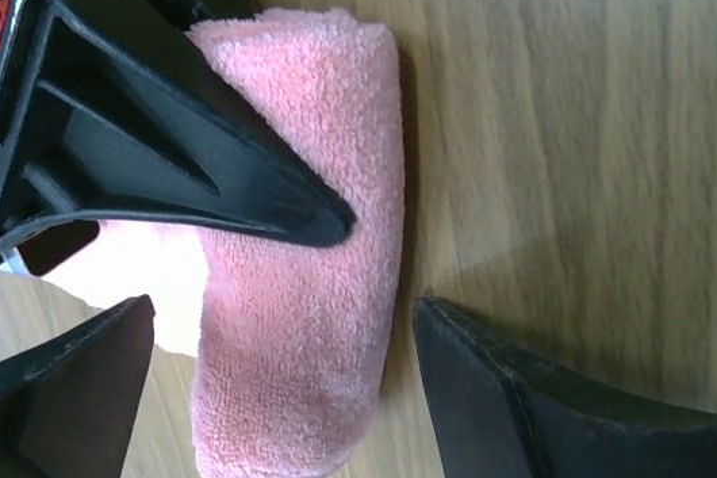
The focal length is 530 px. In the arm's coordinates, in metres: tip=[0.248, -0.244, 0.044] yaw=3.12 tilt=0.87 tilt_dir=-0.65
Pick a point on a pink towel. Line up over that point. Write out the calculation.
Pink towel: pixel (283, 322)
Going straight down, the gripper lands at: (283, 306)
Gap right in the image ≈ 0.005 m
Gap up in the image ≈ -0.001 m
Image right, in the arm's axes = (cos(yaw), sin(yaw)) = (cos(3.12), sin(3.12)) = (-1.000, 0.022)
Image up, in the arm's axes = (-sin(yaw), cos(yaw)) = (-0.022, -1.000)
Move = gap right * image right + gap up * image up = 0.005 * (-1.000, 0.022) + (-0.001) * (-0.022, -1.000) = (-0.005, 0.001) m
New position = tip + move = (0.248, -0.244) + (-0.005, 0.001) = (0.243, -0.243) m
Distance to move = sqrt((-0.005)^2 + 0.001^2) = 0.005 m
Lined up before the move (within 0.02 m)? 0.005 < 0.02, so yes
